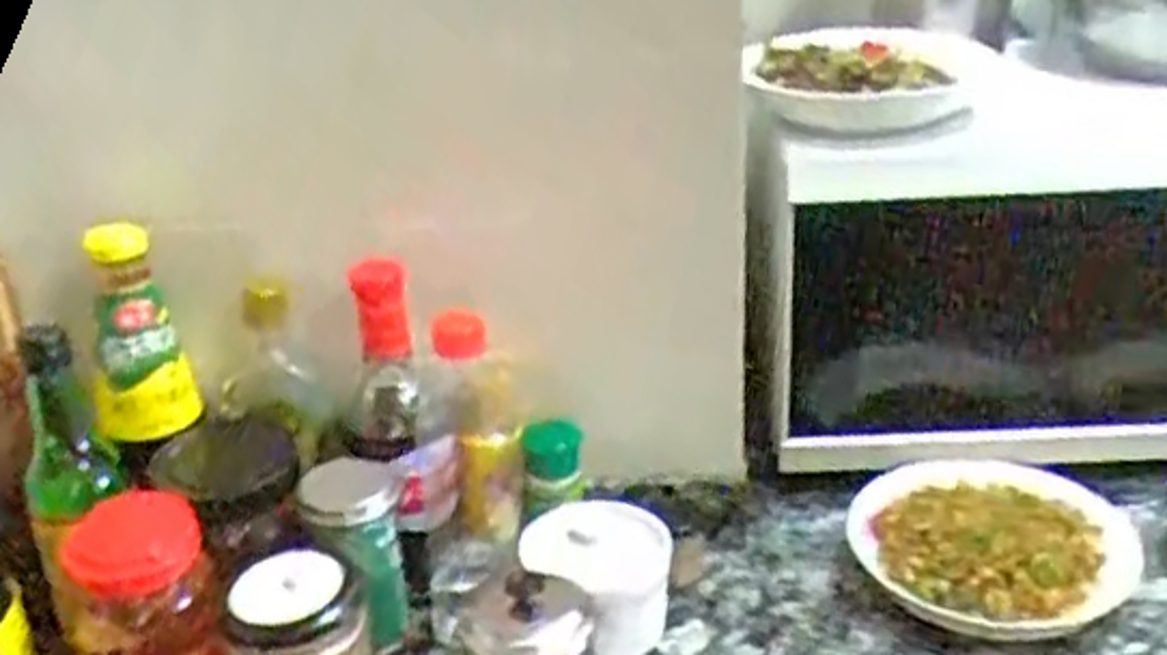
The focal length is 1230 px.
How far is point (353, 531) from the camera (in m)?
0.798
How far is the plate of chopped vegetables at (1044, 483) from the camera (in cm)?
88.6
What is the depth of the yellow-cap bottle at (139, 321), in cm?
81.9
